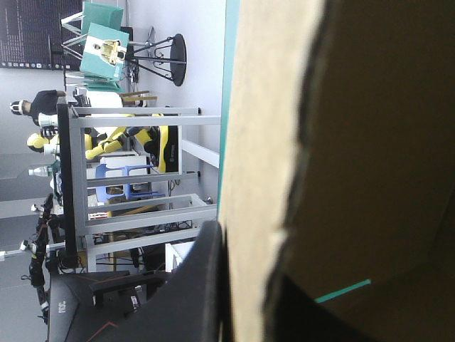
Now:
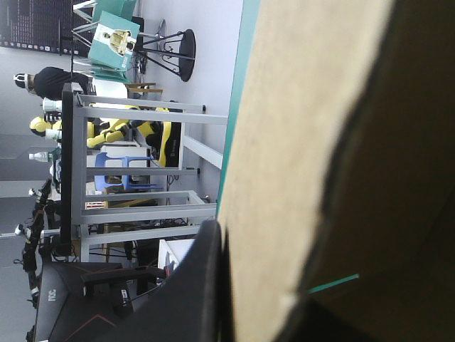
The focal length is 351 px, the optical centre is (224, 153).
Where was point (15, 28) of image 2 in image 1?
[5, 47]
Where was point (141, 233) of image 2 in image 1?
[147, 239]
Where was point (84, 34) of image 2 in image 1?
[75, 47]
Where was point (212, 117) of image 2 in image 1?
[208, 117]
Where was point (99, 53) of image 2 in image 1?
[91, 65]
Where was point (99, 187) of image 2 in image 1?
[101, 199]
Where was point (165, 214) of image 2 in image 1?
[169, 218]
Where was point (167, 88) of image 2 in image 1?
[161, 95]
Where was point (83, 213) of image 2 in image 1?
[87, 224]
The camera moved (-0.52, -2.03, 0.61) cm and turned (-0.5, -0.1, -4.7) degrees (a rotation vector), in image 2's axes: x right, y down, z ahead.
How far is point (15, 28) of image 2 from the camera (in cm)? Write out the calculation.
Same point in image 1: (5, 47)
Lens distortion: small
Without the rotation = (5, 47) rotated by (0.5, 0.1, 4.7) degrees = (15, 26)
Shift in y = 26 - 28 = -2 px, too small to triangulate
Estimated depth: about 442.9 cm
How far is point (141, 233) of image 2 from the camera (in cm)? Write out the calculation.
Same point in image 1: (147, 239)
Lens distortion: small
Without the rotation = (147, 239) rotated by (0.5, 0.1, 4.7) degrees = (141, 229)
Shift in y = 229 - 233 = -4 px, too small to triangulate
Estimated depth: about 195.1 cm
